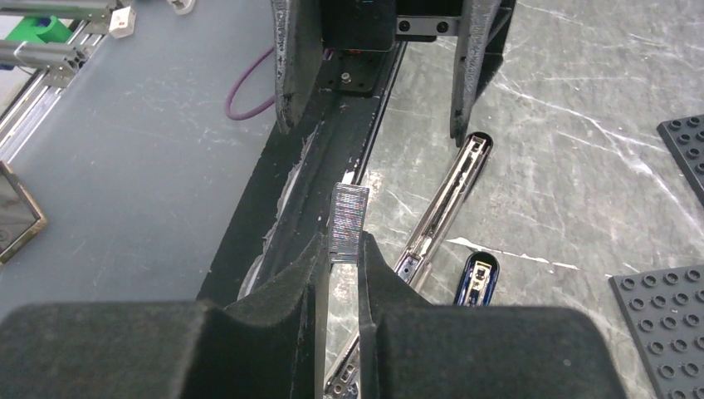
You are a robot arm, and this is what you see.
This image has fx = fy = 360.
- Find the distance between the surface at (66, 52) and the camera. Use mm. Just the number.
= 564
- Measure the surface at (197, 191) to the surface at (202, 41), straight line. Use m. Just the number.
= 0.267
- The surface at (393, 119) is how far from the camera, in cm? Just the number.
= 41.8
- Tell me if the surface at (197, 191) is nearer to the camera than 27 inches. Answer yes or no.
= Yes
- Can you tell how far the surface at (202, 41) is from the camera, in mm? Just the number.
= 546
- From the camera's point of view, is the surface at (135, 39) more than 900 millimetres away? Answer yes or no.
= No
